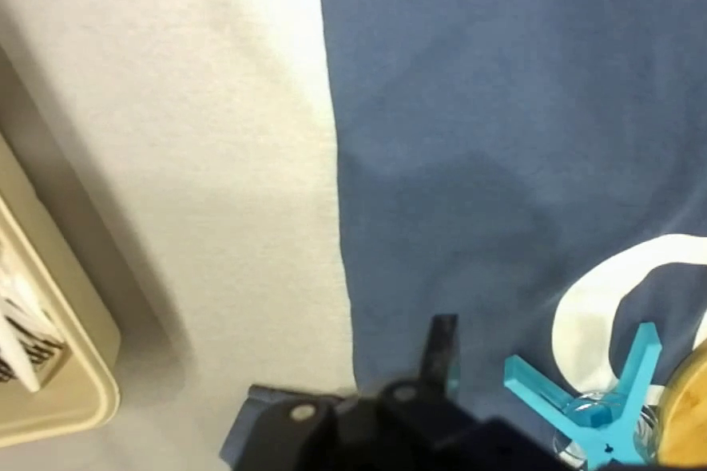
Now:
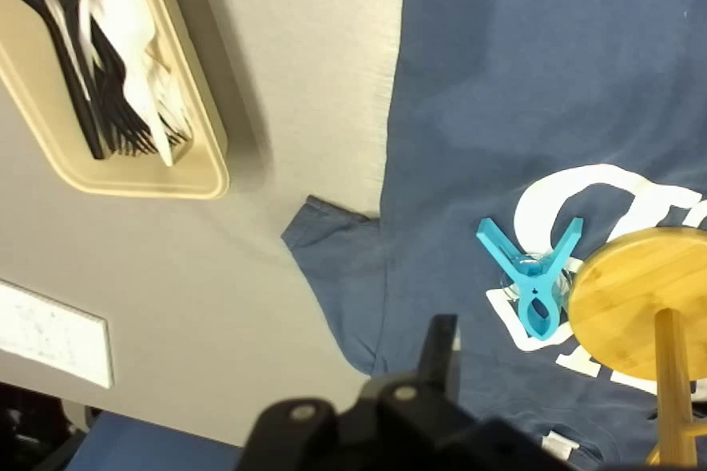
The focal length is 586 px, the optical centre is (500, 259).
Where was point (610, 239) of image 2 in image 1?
[698, 343]
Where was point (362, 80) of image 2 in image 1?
[293, 199]
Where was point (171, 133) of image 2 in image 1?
[34, 342]
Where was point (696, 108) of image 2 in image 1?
out of view
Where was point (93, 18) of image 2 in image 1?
out of view
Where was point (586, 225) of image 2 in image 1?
[661, 331]
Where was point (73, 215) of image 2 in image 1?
out of view
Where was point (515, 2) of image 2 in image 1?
[489, 31]
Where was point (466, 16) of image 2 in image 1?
[422, 69]
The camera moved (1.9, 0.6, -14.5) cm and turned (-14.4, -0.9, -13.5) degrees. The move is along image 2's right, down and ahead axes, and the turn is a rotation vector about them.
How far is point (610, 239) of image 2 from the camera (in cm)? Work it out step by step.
Same point in image 1: (698, 343)
Lens distortion: small
Without the rotation = (698, 343) rotated by (14.4, 0.9, 13.5) degrees = (698, 241)
Shift in x = 698 − 610 = 88 px
Pixels from centre = 698 − 500 = 198 px
Depth = (focal length × move right − pixels from centre × move ahead) ÷ shift = (586 × 1.9 − 198 × (-14.5)) ÷ 88 = (1113.4 − (-2871)) ÷ 88 = 3984.4 ÷ 88 = 45.3 cm
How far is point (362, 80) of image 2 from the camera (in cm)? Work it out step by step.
Same point in image 1: (293, 199)
Lens distortion: small
Without the rotation = (293, 199) rotated by (14.4, 0.9, 13.5) degrees = (328, -5)
Shift in y = -5 − 80 = -85 px
Pixels from centre = -5 − 259 = -264 px
Depth = (focal length × move down − pixels from centre × move ahead) ÷ shift = (586 × 0.6 − (-264) × (-14.5)) ÷ (-85) = (351.6 − 3828) ÷ (-85) = -3476.4 ÷ (-85) = 40.9 cm
